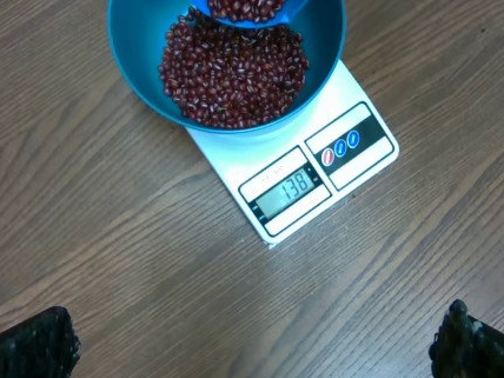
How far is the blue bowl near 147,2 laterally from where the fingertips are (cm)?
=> Close to 9.2cm to the left.
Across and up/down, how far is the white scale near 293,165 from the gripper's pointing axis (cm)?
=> It's 2.8cm to the right and 5.7cm down.
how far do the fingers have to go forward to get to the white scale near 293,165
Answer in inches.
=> Estimated 9.9in.
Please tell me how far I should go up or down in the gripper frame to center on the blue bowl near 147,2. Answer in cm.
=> It's 7.6cm up in the gripper's frame.
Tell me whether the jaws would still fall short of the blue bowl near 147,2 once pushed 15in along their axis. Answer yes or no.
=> No.
